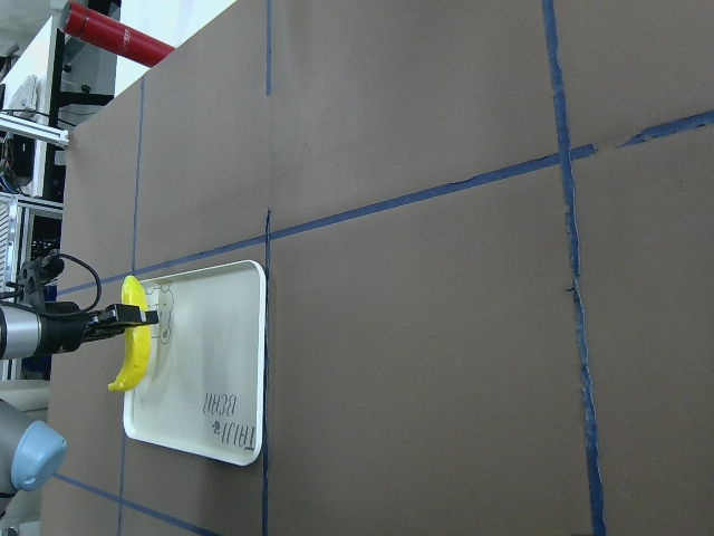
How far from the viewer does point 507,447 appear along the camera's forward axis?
436 mm

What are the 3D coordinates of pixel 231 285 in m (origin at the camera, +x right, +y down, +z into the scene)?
(-0.181, 0.027, 0.735)

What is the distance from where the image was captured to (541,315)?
429 millimetres

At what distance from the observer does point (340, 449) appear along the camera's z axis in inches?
22.14

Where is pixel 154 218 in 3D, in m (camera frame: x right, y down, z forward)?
(-0.365, -0.086, 0.924)

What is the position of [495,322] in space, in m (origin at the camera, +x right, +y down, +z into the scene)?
(0.122, 0.049, 0.456)

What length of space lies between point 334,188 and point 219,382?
32.7cm

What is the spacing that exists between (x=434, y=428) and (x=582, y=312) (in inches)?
6.92

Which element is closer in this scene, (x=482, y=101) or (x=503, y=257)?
(x=503, y=257)

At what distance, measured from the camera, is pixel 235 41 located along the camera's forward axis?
80.6 cm

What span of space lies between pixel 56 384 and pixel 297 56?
0.930 metres

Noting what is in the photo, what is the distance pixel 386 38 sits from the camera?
0.588 meters

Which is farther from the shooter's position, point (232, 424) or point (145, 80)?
point (145, 80)

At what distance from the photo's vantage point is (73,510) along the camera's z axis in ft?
3.334

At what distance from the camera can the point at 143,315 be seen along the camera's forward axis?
794mm

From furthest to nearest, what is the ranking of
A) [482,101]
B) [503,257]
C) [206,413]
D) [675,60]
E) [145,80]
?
1. [145,80]
2. [206,413]
3. [482,101]
4. [503,257]
5. [675,60]

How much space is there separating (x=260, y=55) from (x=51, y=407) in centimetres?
92.4

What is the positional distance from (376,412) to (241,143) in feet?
1.471

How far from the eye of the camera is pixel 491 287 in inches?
18.24

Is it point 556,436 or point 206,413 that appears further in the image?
point 206,413

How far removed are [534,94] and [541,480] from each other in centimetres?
32.7

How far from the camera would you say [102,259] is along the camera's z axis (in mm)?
1062

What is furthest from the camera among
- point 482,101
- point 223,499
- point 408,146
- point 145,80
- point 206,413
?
point 145,80
